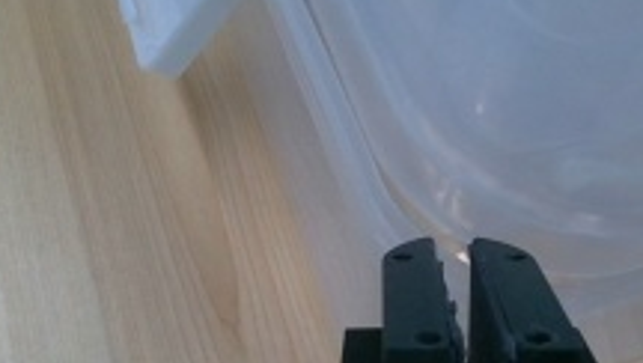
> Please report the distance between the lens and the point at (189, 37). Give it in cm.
approx. 21 cm
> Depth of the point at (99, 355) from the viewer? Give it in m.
approx. 0.21 m
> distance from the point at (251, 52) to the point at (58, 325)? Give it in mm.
approx. 138 mm
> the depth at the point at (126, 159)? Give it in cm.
approx. 25 cm
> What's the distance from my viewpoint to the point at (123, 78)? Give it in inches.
approx. 11 in
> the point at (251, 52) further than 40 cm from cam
no
